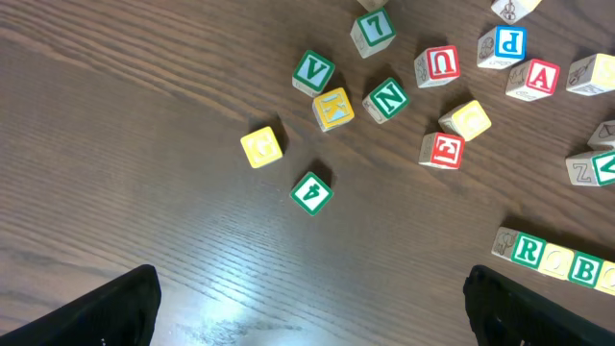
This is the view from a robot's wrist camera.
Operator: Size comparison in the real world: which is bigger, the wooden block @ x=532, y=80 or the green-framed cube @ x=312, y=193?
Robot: The wooden block.
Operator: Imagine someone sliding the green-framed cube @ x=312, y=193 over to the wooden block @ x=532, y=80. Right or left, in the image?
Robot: Right.
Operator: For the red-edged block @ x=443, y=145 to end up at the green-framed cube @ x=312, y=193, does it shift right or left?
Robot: Left.
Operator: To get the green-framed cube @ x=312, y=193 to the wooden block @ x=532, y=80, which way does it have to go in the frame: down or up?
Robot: Up.
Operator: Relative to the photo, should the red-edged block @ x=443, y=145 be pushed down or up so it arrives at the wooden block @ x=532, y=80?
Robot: Up.
